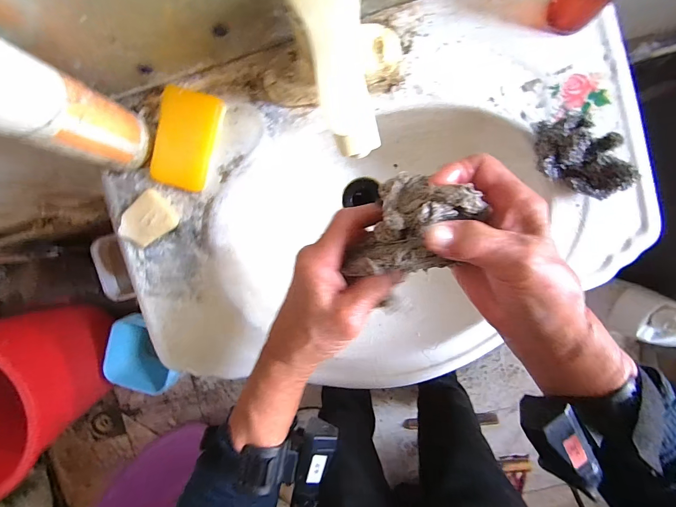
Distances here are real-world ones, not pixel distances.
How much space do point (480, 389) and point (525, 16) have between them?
3.575 ft

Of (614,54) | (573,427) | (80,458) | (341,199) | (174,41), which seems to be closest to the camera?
(573,427)

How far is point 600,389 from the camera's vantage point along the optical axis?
23.8 centimetres

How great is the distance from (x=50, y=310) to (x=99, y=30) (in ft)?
3.909

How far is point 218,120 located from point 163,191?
0.102 m

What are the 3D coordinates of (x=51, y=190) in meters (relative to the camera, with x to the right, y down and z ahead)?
(-0.528, -0.117, 0.611)

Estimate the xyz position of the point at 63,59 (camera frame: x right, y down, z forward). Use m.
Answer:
(-0.231, -0.164, 0.279)

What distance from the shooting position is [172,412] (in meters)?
1.259

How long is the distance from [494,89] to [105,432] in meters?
1.645

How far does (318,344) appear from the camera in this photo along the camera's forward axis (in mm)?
264

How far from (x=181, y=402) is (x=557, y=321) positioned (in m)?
1.352

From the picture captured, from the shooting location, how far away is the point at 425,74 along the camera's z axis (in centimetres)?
35.2

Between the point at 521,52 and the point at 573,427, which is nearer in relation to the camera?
the point at 573,427

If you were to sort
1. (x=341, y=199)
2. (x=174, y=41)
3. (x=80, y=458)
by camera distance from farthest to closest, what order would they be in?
(x=80, y=458), (x=341, y=199), (x=174, y=41)

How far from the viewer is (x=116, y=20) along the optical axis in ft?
0.849

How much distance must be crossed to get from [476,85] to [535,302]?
9.86 inches

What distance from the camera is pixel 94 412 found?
1250 mm

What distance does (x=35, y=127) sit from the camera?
0.822ft

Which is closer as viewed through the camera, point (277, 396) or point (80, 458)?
point (277, 396)

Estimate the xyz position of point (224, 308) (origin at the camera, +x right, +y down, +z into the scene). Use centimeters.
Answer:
(-13.5, 6.5, 39.3)

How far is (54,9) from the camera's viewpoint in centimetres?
23.8

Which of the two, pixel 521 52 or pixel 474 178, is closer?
pixel 474 178

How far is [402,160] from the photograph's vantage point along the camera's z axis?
1.501 ft
